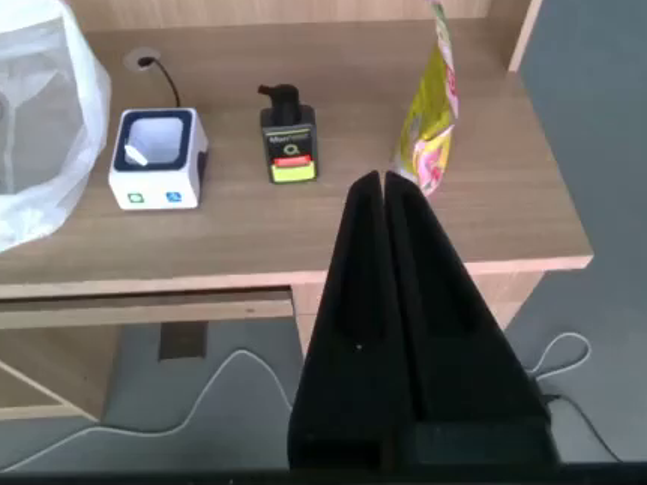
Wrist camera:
Input: Would the dark pump bottle make it through a 8 cm-wide passage? Yes or no?
Output: yes
Input: What distance is there between the dark pump bottle and the white barcode scanner? Round it.
Output: 16 cm
